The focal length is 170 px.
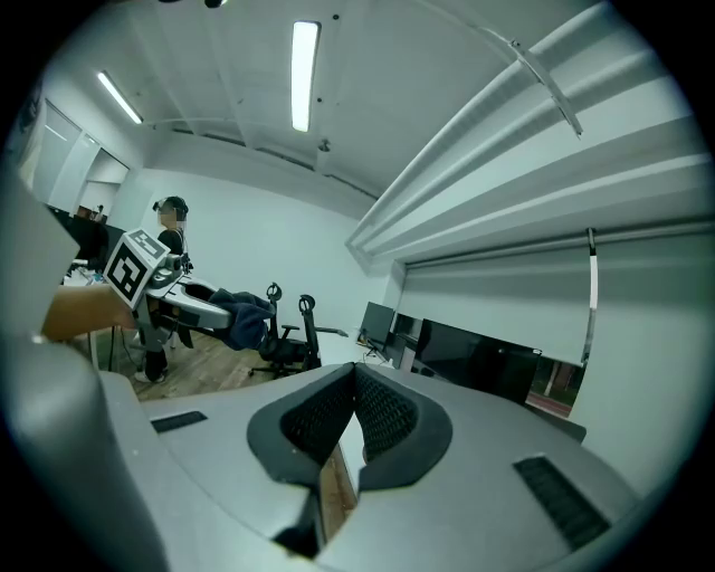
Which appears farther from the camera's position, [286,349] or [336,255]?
[336,255]

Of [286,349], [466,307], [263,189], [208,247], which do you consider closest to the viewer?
[466,307]

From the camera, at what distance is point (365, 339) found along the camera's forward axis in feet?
5.99

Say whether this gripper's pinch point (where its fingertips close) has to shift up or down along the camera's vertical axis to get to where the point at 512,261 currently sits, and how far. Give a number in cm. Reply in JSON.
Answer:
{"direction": "up", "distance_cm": 19.3}

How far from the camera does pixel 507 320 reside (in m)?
0.80

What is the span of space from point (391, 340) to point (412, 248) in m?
0.96

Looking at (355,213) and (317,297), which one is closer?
(317,297)

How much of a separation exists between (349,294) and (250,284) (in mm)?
1504

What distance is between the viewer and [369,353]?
4.999 feet

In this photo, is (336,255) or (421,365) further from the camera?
(336,255)

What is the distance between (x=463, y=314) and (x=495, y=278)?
1.157 ft

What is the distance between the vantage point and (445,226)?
4.313 ft

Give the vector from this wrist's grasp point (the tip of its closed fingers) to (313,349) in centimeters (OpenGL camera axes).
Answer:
(-36.0, -50.6, -126.6)

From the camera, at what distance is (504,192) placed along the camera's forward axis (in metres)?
0.72

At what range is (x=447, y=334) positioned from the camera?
2.468ft

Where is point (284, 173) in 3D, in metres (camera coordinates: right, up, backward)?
(-1.228, 1.882, -2.468)

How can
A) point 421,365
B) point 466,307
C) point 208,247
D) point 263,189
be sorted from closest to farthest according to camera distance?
point 421,365 → point 466,307 → point 208,247 → point 263,189

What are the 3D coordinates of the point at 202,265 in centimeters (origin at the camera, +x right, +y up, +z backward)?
(-224.6, 27.1, -197.1)

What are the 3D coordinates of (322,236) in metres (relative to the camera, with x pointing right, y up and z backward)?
(-0.548, 0.767, -2.641)

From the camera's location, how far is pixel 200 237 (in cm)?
196.0

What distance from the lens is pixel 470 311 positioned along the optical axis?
1090mm

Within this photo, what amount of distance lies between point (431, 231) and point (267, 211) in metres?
2.34

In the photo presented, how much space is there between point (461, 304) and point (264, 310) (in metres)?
1.35

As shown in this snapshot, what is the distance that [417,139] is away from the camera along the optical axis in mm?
1600

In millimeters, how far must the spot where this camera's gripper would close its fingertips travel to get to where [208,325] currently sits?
210

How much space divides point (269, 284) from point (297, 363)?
1.18 meters

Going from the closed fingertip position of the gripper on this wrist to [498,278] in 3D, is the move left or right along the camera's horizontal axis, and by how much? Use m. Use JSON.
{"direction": "right", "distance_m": 0.953}
